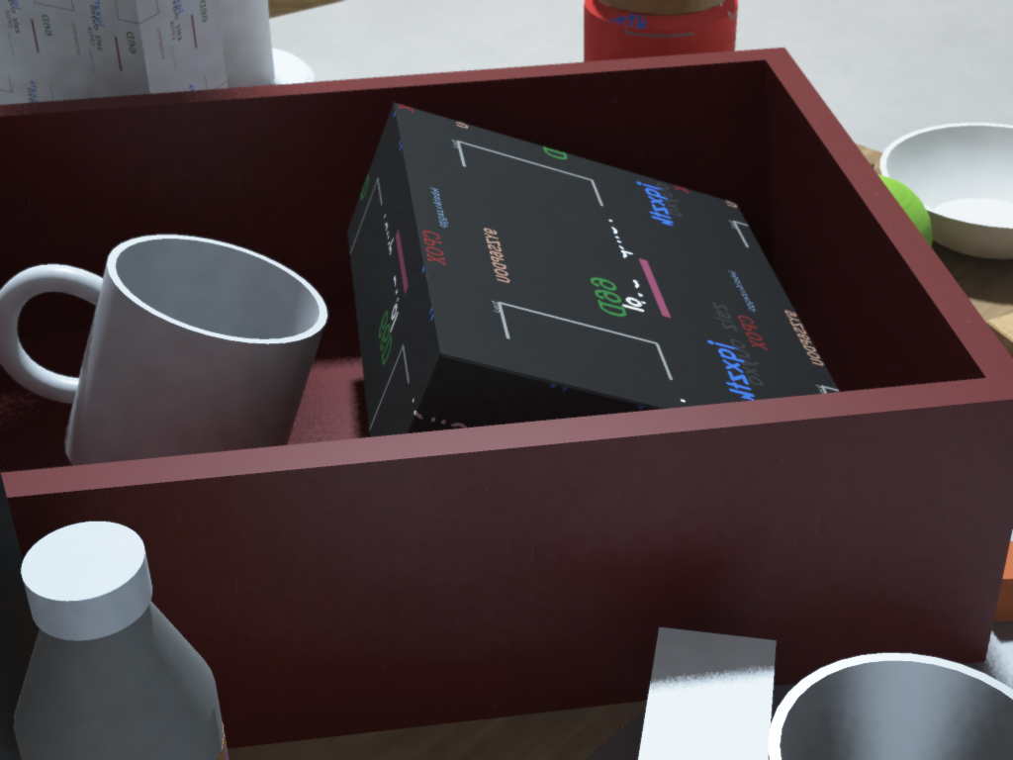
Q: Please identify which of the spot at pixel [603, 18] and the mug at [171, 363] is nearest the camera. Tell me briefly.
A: It looks like the mug at [171, 363] is nearer.
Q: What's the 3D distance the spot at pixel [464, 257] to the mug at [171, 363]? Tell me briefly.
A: 11.6 cm
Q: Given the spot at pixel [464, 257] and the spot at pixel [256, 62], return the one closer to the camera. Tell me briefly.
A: The spot at pixel [464, 257] is closer to the camera.
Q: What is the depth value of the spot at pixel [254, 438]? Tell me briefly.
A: I'd say 58.7 cm.
